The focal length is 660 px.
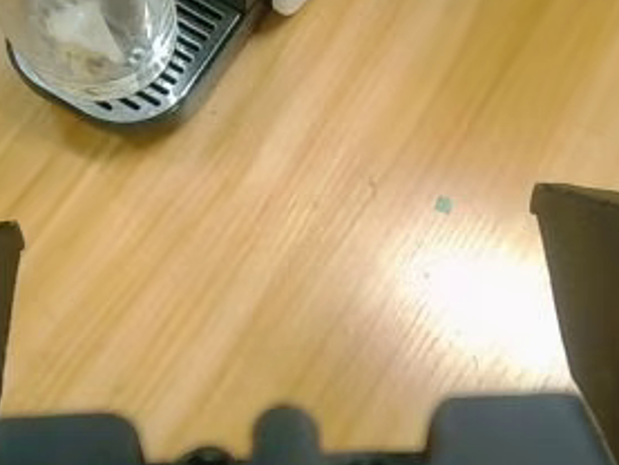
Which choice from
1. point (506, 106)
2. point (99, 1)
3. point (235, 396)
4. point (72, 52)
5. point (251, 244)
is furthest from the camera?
point (506, 106)

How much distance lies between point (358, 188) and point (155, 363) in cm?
11.5

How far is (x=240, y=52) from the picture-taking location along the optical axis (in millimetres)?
312

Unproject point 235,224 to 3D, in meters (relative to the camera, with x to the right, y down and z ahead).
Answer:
(-0.032, -0.003, 0.285)

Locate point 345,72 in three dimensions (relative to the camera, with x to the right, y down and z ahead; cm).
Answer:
(1.6, -7.4, 31.3)

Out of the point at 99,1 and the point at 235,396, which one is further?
the point at 235,396

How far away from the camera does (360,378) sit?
0.27 meters

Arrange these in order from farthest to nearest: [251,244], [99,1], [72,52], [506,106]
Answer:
[506,106] > [251,244] > [72,52] > [99,1]

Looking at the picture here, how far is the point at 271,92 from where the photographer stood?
30.6 cm

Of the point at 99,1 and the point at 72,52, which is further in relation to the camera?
the point at 72,52

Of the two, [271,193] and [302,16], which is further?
[302,16]

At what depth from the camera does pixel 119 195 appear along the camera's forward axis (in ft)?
0.93

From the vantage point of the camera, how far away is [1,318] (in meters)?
0.11

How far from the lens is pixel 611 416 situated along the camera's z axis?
0.321ft

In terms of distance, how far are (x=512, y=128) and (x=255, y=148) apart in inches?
4.64

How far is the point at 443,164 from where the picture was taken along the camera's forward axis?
0.996 feet

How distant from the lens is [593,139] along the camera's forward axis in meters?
0.32

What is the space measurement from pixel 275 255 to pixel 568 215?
0.587 feet

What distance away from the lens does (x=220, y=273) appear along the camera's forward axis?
0.28 meters

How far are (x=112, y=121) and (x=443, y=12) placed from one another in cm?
16.7

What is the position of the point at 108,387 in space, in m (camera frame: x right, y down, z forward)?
(-0.080, 0.062, 0.258)

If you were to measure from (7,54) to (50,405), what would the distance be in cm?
14.6

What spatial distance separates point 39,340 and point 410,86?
0.652 ft
